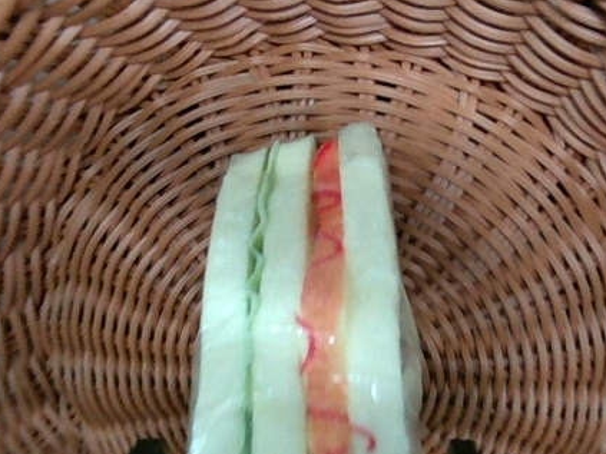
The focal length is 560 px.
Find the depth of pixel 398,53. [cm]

17 centimeters.

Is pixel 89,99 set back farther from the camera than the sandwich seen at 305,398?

Yes.

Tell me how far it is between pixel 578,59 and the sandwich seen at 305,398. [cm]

11 centimeters.

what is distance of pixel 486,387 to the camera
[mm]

185 millimeters.

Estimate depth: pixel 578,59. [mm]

142 millimeters.

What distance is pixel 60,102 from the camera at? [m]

0.18 meters.

